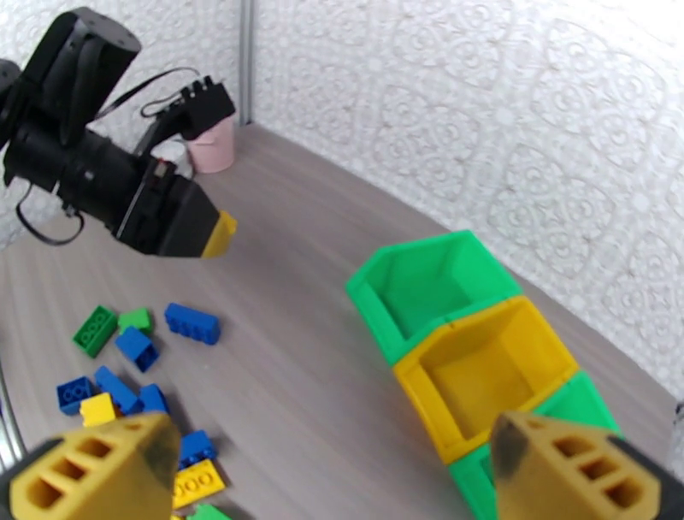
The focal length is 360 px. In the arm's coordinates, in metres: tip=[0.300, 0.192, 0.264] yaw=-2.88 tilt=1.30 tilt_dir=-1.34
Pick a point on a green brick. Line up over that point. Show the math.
Green brick: pixel (98, 327)
Spot straight below the gripper: (315, 518)
Gap right in the picture ≈ -0.276 m
Gap up in the picture ≈ 0.174 m
Picture right, in the arm's axes = (cos(yaw), sin(yaw)) = (cos(-2.88), sin(-2.88)) = (-0.966, -0.259)
Picture up, in the arm's axes = (-sin(yaw), cos(yaw)) = (0.259, -0.966)
Move = gap right * picture right + gap up * picture up = -0.276 * (-0.966, -0.259) + 0.174 * (0.259, -0.966) = (0.312, -0.097) m
Target = tip + move = (0.300, 0.192) + (0.312, -0.097) = (0.612, 0.095) m
Length of the move = sqrt(0.312^2 + (-0.097)^2) = 0.327 m
Lined up already (within 0.02 m)? 0.327 >= 0.02, so no
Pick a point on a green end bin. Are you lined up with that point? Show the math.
Green end bin: pixel (416, 286)
Spot straight below the gripper: (315, 518)
Gap right in the picture ≈ 0.127 m
Gap up in the picture ≈ 0.298 m
Picture right, in the arm's axes = (cos(yaw), sin(yaw)) = (cos(-2.88), sin(-2.88)) = (-0.966, -0.259)
Picture up, in the arm's axes = (-sin(yaw), cos(yaw)) = (0.259, -0.966)
Move = gap right * picture right + gap up * picture up = 0.127 * (-0.966, -0.259) + 0.298 * (0.259, -0.966) = (-0.045, -0.321) m
Target = tip + move = (0.300, 0.192) + (-0.045, -0.321) = (0.255, -0.129) m
Length of the move = sqrt((-0.045)^2 + (-0.321)^2) = 0.324 m
Lined up (within 0.02 m)? 0.324 >= 0.02, so no
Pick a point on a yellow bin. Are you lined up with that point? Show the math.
Yellow bin: pixel (497, 360)
Spot straight below the gripper: (315, 518)
Gap right in the picture ≈ 0.221 m
Gap up in the picture ≈ 0.180 m
Picture right, in the arm's axes = (cos(yaw), sin(yaw)) = (cos(-2.88), sin(-2.88)) = (-0.966, -0.259)
Picture up, in the arm's axes = (-sin(yaw), cos(yaw)) = (0.259, -0.966)
Move = gap right * picture right + gap up * picture up = 0.221 * (-0.966, -0.259) + 0.180 * (0.259, -0.966) = (-0.167, -0.231) m
Target = tip + move = (0.300, 0.192) + (-0.167, -0.231) = (0.133, -0.039) m
Length of the move = sqrt((-0.167)^2 + (-0.231)^2) = 0.285 m
Lined up (within 0.02 m)? 0.285 >= 0.02, so no
